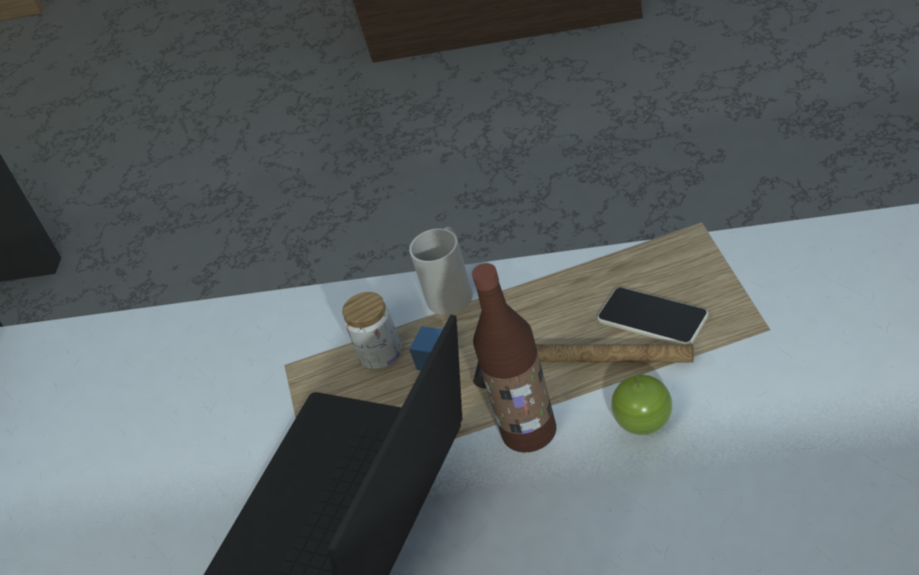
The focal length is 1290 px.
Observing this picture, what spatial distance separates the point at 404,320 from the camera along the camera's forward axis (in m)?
1.954

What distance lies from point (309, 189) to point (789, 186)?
3.878ft

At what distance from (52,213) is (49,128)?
16.63 inches

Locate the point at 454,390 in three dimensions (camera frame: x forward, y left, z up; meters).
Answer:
(1.696, 0.007, -0.135)

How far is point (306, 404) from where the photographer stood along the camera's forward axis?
185.5 centimetres

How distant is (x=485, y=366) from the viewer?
161.8 cm

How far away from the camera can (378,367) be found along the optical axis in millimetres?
1883

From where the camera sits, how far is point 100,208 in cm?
341.4

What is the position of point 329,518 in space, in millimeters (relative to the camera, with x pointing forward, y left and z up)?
(1698, 171, -303)

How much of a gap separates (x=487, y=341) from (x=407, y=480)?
198mm

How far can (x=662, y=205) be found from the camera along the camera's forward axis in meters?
2.947

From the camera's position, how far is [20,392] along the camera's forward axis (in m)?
2.027

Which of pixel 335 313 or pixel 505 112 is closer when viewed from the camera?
pixel 335 313

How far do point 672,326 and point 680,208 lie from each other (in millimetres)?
1153

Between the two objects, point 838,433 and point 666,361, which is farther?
point 666,361

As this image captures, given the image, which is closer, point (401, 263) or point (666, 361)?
point (666, 361)

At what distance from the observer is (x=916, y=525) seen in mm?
1520
